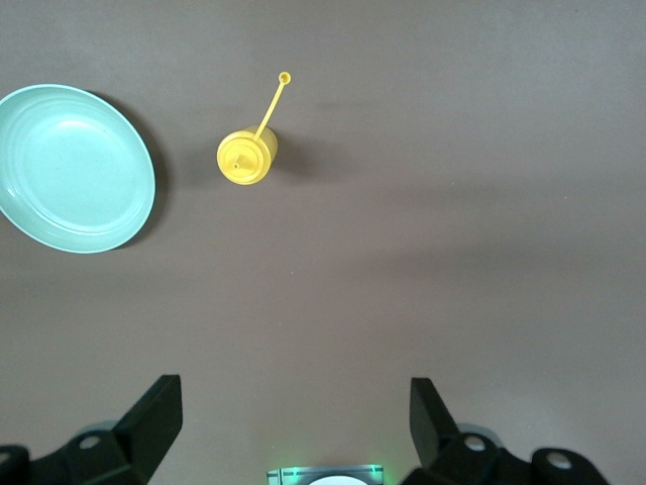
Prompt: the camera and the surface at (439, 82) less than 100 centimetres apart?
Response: Yes.

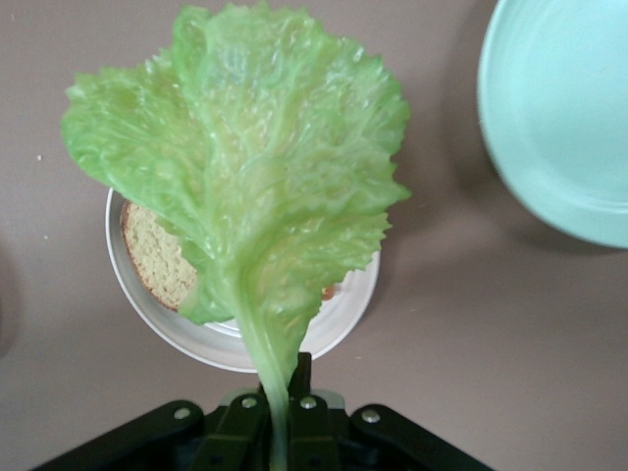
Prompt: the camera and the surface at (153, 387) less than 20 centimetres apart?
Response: No.

